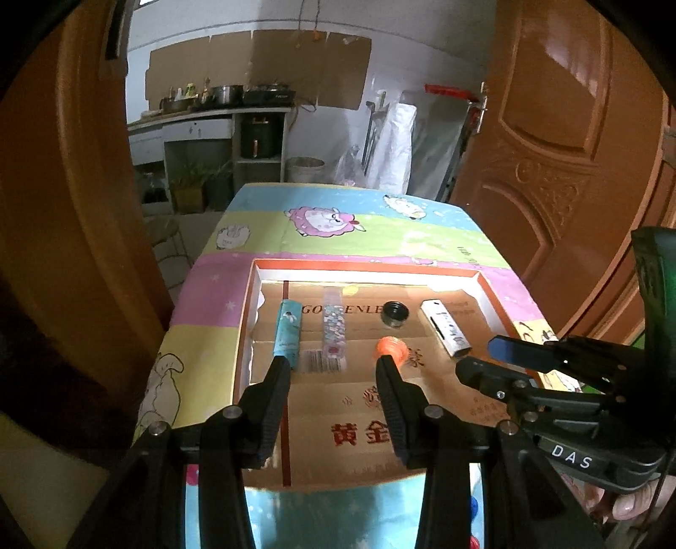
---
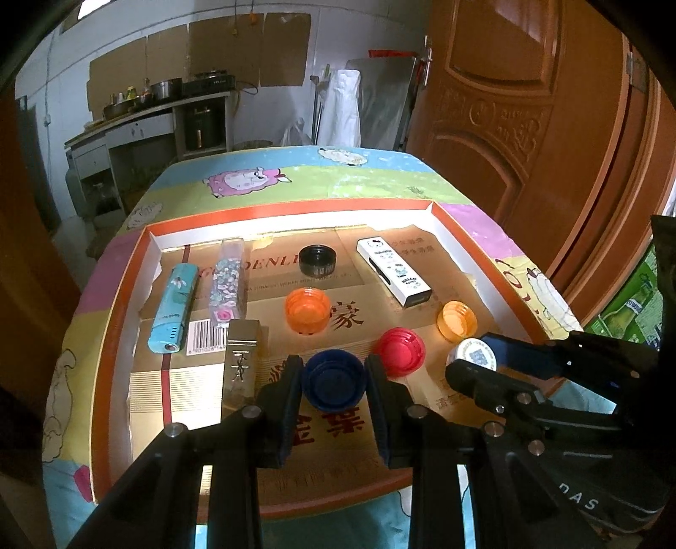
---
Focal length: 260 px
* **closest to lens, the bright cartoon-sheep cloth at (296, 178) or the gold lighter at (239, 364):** The gold lighter.
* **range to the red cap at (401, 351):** 0.156 meters.
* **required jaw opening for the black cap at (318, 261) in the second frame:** 0.029 meters.
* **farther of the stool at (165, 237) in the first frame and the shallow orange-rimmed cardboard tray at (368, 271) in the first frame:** The stool.
